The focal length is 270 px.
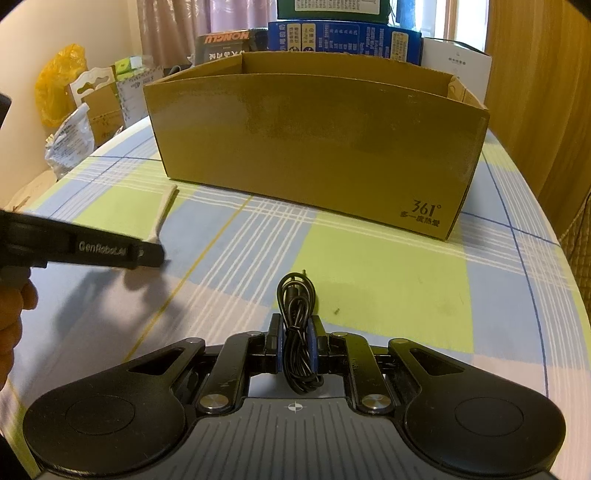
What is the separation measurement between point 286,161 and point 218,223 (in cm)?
8.7

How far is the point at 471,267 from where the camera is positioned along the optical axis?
0.695ft

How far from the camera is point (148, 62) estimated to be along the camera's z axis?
1061 mm

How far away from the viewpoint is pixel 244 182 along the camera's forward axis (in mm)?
281

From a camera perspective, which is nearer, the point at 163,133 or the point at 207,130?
the point at 207,130

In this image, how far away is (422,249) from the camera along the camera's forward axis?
0.228m

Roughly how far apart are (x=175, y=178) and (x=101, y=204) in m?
0.109

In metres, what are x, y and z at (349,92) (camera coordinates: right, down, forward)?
(0.040, -0.119, 0.174)

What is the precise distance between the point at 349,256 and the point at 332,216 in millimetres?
54

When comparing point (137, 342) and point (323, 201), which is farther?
point (323, 201)

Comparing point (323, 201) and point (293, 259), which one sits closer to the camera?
point (293, 259)

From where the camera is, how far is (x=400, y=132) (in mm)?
182

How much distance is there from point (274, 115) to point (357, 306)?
0.546 feet

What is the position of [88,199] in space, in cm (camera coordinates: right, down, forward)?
(-29.1, -7.9, 30.5)

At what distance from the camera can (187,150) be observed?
27.6 cm

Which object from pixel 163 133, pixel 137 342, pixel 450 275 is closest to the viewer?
pixel 137 342

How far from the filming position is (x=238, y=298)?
7.69 inches

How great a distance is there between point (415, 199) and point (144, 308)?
237mm

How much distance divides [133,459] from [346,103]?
22.2cm

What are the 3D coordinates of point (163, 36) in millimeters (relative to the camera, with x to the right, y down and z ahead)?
(-892, -1495, 1273)

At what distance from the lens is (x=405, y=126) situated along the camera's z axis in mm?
176

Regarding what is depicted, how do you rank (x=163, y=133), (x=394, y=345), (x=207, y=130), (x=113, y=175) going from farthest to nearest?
(x=113, y=175) → (x=163, y=133) → (x=207, y=130) → (x=394, y=345)

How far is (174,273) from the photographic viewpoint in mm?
212
